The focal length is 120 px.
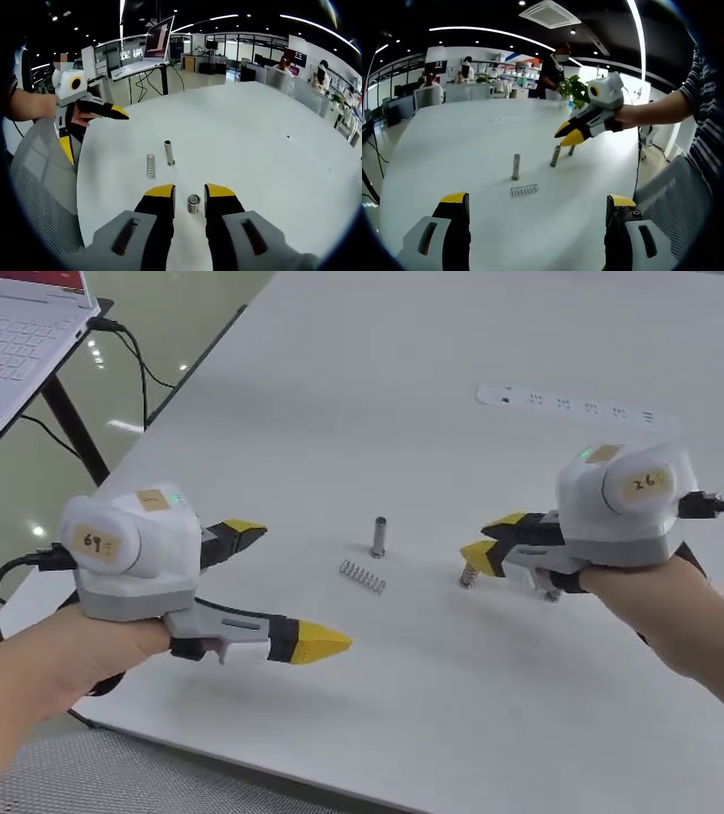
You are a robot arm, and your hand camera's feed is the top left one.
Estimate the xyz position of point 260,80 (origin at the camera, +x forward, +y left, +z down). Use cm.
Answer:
(317.2, -254.1, -180.1)

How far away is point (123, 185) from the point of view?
0.192 metres

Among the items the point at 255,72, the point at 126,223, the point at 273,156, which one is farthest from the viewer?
the point at 255,72

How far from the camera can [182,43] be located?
4.281m

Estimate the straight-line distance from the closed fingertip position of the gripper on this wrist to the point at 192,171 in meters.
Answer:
0.097

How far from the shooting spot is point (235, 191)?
182 millimetres

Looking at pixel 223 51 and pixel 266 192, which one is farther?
pixel 223 51

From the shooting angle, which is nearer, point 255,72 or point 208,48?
point 255,72

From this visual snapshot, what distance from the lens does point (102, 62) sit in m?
3.351

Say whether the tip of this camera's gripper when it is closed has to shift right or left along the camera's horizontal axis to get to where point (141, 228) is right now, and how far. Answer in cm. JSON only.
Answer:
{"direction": "left", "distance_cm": 2.8}

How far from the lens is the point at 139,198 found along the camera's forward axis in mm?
176

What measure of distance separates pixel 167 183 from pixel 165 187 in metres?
0.113

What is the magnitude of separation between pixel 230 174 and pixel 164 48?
1.823 feet

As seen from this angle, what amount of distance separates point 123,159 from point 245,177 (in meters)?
0.263

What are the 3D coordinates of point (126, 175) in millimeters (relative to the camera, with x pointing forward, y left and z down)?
(213, 121, 85)

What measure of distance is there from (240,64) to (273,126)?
15.696ft

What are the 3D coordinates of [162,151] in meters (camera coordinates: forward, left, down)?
(0.265, 0.051, 0.040)

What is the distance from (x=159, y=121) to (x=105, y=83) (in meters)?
2.095

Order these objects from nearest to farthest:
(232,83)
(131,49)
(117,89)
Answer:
(232,83) < (117,89) < (131,49)

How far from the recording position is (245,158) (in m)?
0.239

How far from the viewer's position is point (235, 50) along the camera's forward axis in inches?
154.86

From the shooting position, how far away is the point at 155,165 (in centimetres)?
23.4

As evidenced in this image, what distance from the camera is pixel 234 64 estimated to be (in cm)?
415.5

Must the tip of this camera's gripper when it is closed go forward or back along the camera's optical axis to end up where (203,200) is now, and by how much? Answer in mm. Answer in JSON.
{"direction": "forward", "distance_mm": 48}

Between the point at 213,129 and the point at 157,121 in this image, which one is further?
the point at 157,121

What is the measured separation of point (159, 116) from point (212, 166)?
0.802 ft

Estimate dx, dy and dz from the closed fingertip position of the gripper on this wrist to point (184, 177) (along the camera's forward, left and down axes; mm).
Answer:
(86, 6, 19)
